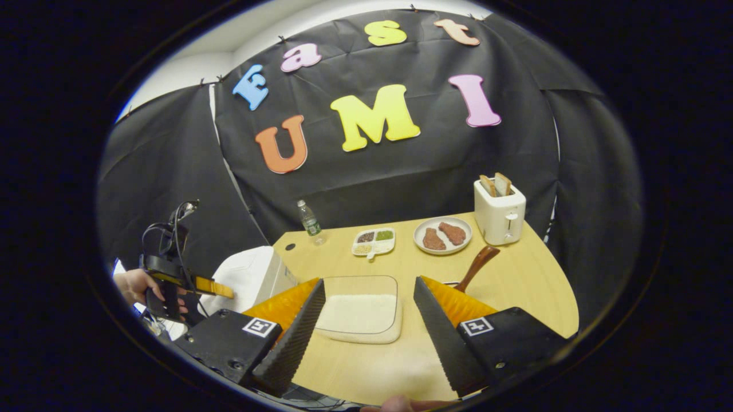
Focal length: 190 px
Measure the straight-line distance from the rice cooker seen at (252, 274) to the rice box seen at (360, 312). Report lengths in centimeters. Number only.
28.3

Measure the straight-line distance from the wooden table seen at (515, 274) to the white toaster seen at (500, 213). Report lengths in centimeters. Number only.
19.6

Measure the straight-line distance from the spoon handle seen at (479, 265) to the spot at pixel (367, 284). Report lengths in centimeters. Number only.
25.3

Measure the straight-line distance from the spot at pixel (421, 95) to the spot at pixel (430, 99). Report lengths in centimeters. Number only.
4.6

